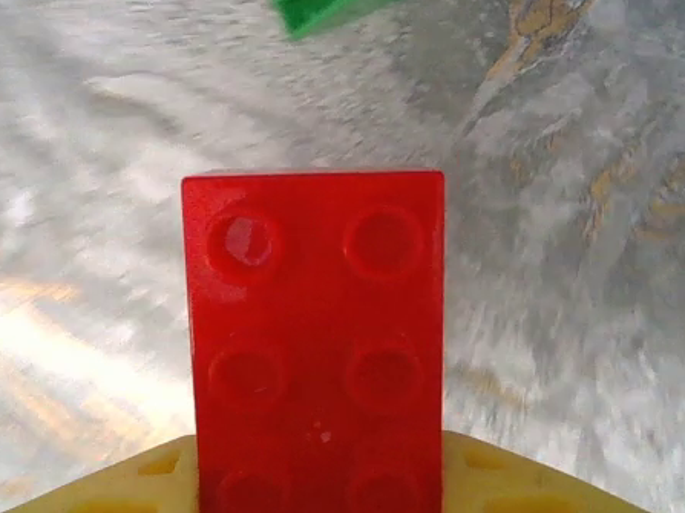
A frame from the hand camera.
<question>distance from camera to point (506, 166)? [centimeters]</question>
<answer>12.6 centimeters</answer>
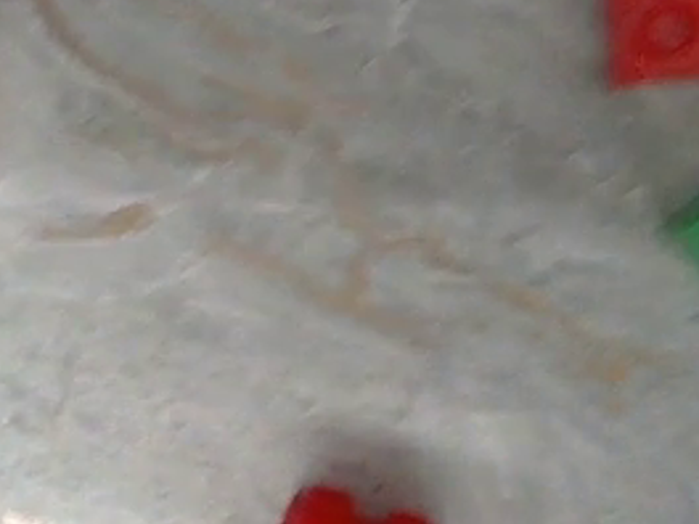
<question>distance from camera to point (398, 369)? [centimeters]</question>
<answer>20.4 centimeters</answer>
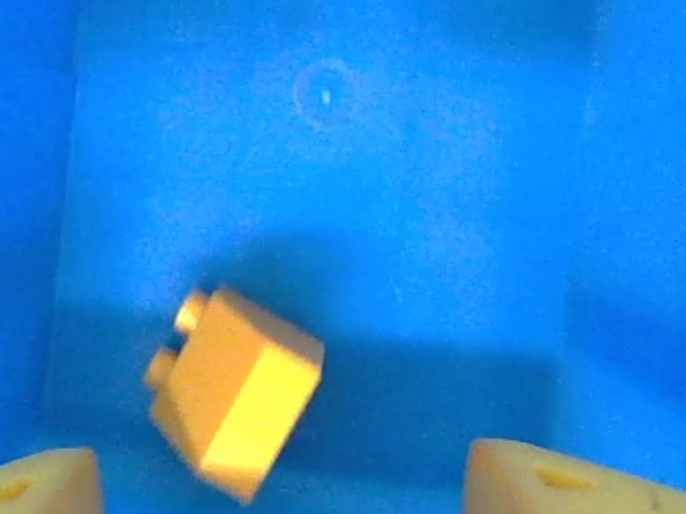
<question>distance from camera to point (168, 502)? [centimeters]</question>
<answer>17.9 centimeters</answer>
